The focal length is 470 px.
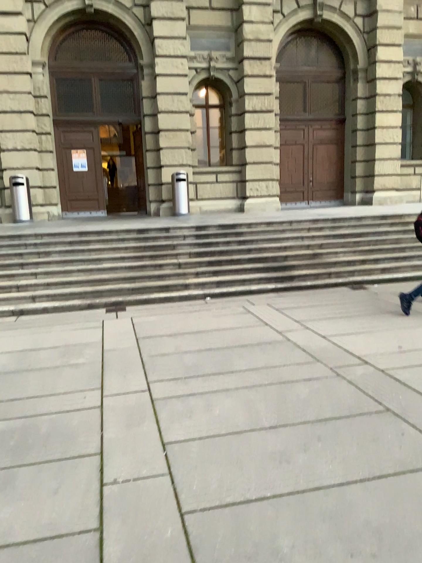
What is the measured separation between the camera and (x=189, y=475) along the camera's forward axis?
268 cm

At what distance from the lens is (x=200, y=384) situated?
13.1 feet

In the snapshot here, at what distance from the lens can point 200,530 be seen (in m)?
2.23

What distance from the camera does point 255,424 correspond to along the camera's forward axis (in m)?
3.26

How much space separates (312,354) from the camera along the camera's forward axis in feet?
15.2

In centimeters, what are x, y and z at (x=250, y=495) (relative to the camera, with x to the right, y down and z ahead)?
(22, 117, 248)

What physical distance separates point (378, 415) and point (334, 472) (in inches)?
32.8

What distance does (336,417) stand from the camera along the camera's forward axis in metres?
3.30

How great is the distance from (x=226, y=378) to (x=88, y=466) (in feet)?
5.20

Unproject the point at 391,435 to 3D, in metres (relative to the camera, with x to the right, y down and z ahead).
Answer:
(1.18, 1.04, 3.04)

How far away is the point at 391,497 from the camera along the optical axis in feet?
7.96

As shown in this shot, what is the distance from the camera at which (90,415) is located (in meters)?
3.49

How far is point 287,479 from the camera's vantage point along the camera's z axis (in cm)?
261

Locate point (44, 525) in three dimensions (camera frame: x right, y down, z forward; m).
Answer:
(-0.82, 1.24, 2.31)

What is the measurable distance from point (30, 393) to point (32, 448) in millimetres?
993
